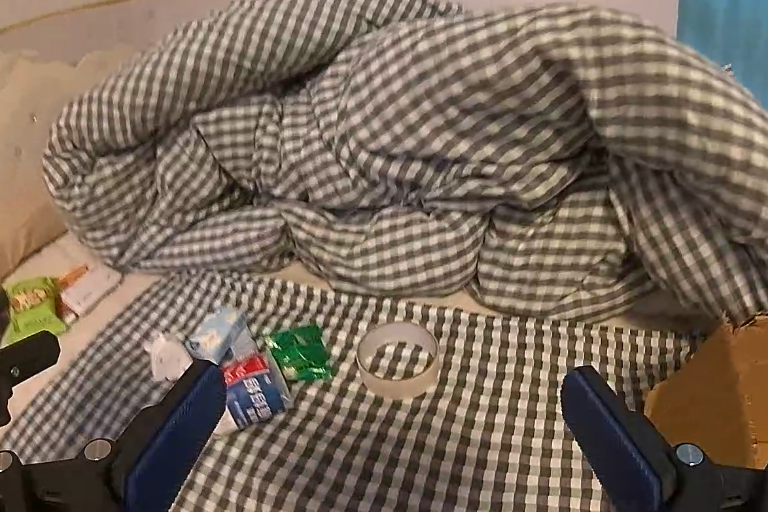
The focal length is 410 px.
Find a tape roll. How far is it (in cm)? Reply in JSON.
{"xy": [390, 333], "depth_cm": 43.1}
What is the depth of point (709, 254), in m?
0.276
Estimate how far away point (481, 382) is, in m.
0.382
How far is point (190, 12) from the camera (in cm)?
121.3
